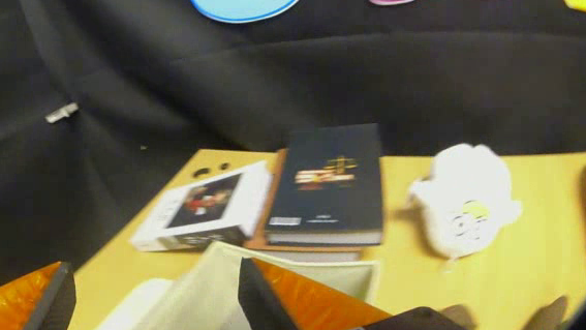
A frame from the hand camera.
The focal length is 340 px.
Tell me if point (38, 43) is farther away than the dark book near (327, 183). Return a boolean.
true
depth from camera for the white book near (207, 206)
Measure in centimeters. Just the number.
56.8
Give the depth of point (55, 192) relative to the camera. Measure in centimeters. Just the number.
86.2
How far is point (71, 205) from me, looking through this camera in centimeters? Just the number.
92.0
